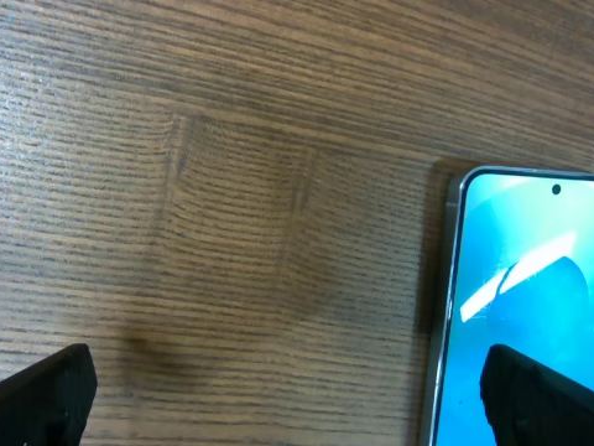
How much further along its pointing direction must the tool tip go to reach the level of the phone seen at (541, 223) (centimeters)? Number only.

4.8

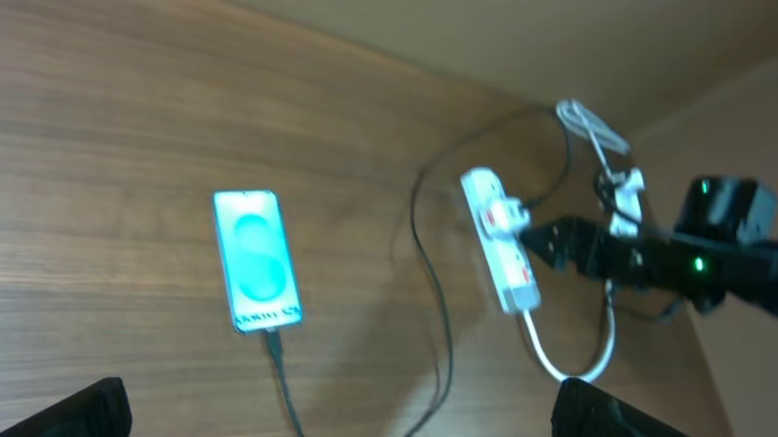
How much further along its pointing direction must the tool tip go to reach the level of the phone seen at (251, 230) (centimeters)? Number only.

34.3

